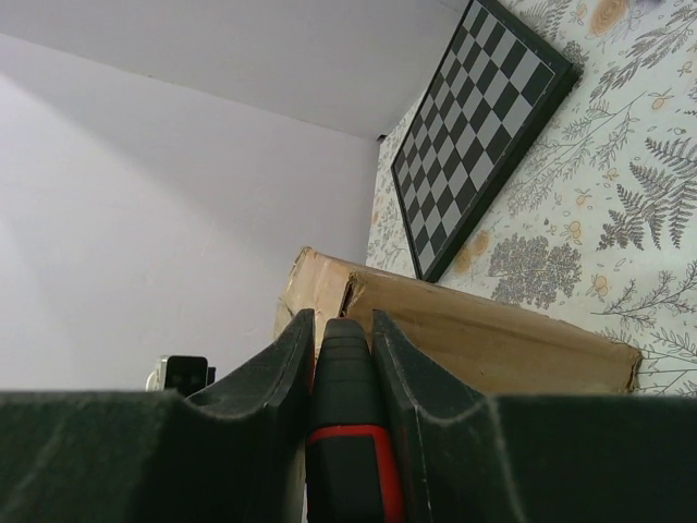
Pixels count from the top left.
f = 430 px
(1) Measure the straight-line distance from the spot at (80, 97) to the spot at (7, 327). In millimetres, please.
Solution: Approximately 459 millimetres.
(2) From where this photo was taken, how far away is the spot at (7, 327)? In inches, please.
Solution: Maybe 28.4 inches.
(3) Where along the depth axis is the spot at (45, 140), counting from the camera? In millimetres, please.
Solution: 806 millimetres.
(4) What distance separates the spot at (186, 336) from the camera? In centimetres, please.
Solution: 80.6 centimetres from the camera.
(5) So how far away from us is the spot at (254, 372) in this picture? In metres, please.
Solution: Approximately 0.091 metres.
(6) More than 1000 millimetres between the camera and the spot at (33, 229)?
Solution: No.
